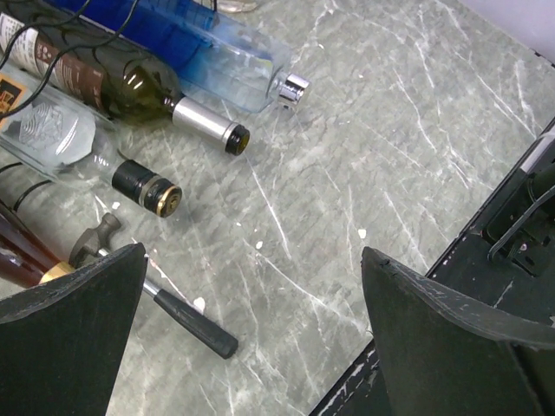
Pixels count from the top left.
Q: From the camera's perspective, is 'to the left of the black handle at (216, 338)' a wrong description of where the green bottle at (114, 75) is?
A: no
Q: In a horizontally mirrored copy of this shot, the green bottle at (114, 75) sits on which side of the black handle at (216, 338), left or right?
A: right
